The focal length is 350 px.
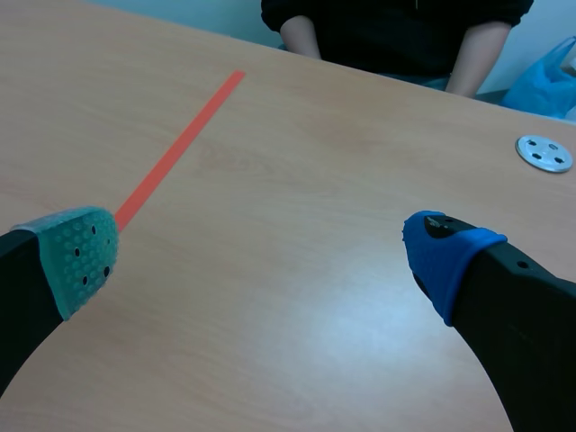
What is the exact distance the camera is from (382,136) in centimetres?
49.9

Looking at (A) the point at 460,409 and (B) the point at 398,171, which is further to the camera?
(B) the point at 398,171

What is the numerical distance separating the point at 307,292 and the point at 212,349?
0.334ft

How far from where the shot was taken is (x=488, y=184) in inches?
18.16

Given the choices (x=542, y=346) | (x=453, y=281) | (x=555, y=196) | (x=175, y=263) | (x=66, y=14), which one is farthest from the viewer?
(x=66, y=14)

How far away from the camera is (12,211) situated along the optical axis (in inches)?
14.59

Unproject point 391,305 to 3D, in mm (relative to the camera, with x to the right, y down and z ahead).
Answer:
(96, 90, 346)

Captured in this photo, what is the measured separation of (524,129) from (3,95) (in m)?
0.77

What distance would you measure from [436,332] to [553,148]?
0.38 m

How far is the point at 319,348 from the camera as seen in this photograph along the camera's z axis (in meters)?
0.32

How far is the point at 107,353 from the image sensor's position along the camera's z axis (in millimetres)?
296

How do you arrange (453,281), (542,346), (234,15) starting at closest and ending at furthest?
(542,346) → (453,281) → (234,15)

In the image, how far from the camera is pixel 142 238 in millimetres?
365

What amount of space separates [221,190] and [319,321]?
188 millimetres

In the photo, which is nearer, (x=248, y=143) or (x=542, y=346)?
(x=542, y=346)

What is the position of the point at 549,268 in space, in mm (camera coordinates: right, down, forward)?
(287, 61, 389)

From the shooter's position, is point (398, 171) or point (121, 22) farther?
point (121, 22)

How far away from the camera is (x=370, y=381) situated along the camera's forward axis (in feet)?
0.99

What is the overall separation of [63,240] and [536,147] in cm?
60.8

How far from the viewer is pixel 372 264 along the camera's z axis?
37.3 cm

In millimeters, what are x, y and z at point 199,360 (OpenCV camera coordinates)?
(-81, 125, 299)

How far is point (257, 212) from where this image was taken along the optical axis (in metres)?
0.40

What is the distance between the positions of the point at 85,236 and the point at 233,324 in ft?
0.80
